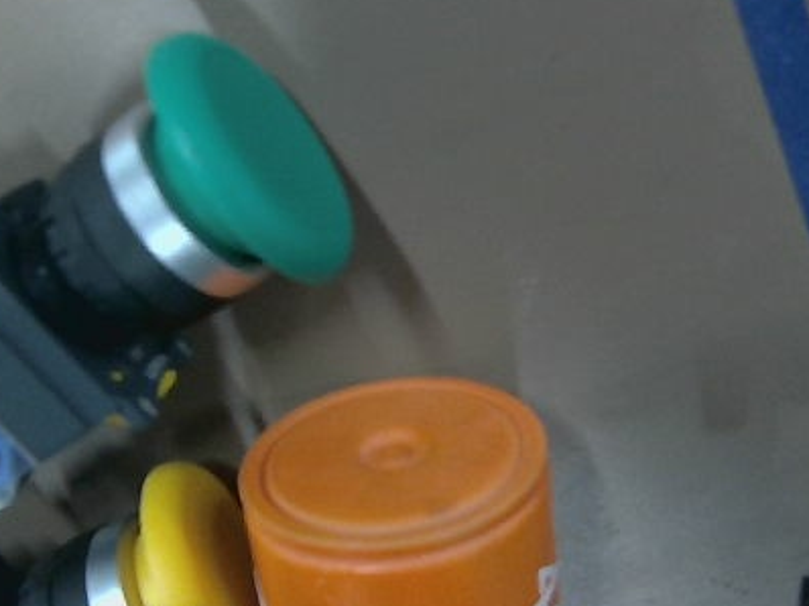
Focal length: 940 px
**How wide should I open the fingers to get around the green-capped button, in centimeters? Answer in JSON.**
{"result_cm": 3.7}

